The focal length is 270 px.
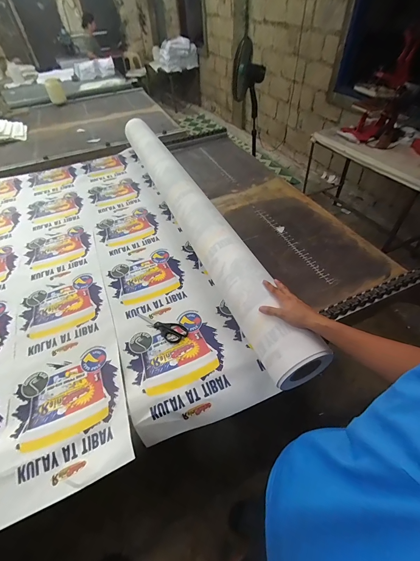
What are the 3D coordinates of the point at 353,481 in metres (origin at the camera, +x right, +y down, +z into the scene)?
(0.160, 0.223, 0.297)

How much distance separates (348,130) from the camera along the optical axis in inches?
71.09

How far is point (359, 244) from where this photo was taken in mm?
1039

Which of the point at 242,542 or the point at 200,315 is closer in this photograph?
the point at 200,315

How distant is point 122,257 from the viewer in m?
1.135

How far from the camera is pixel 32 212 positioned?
4.784ft

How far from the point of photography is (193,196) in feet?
3.491

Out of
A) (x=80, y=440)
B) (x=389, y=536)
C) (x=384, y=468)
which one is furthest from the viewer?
(x=80, y=440)

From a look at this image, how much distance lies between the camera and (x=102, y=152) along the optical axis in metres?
2.313

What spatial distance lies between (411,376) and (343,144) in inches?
73.83

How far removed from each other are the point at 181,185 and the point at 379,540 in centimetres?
117.8

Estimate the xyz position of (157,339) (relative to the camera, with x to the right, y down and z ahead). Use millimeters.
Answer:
(-167, 187, 851)

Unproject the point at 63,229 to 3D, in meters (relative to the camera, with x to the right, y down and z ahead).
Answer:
(-0.709, -0.247, 1.296)

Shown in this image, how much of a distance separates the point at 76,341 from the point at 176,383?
37.2 centimetres

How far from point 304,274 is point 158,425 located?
0.689 m

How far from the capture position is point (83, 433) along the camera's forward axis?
2.179 feet

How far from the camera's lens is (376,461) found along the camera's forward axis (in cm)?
27.1

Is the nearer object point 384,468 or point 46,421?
point 384,468

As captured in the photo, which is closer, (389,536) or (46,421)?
(389,536)

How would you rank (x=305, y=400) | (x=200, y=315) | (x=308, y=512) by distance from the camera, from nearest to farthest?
(x=308, y=512) → (x=200, y=315) → (x=305, y=400)

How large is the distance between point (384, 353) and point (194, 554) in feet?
4.219

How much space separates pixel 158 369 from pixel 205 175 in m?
1.253

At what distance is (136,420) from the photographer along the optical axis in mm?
688
